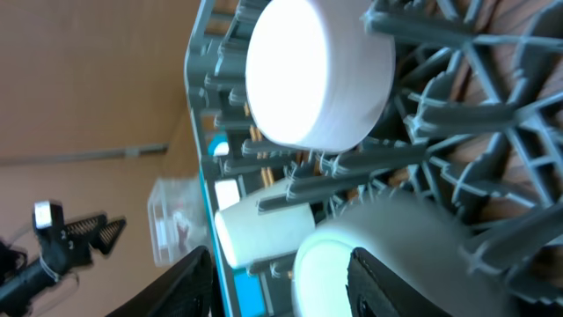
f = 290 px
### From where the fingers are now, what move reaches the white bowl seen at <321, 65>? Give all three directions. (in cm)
right by 2 cm / up by 5 cm / forward by 9 cm

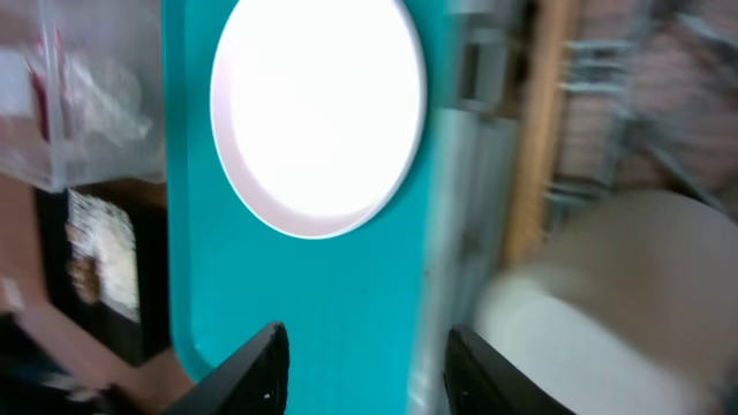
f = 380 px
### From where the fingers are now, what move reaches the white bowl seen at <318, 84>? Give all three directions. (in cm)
left by 4 cm / up by 4 cm / forward by 21 cm

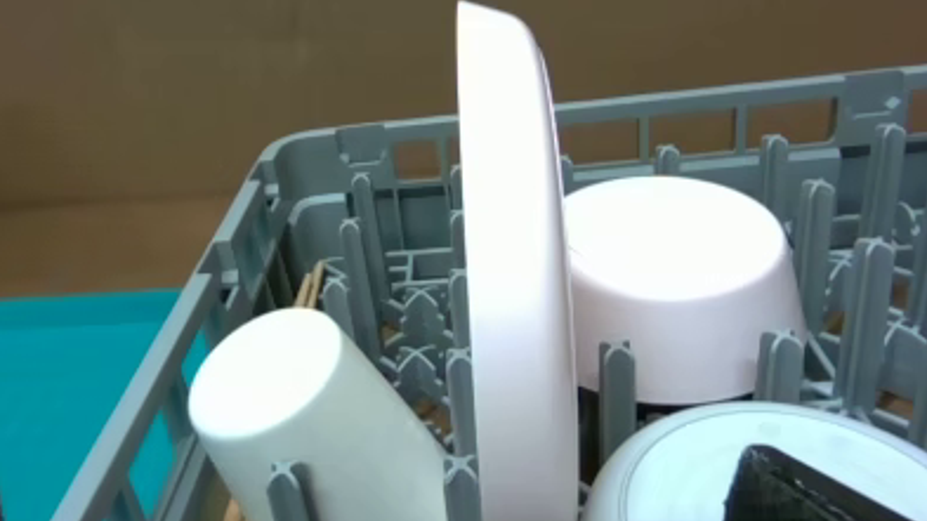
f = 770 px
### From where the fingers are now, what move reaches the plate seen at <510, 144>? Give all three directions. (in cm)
right by 3 cm / up by 1 cm / forward by 9 cm

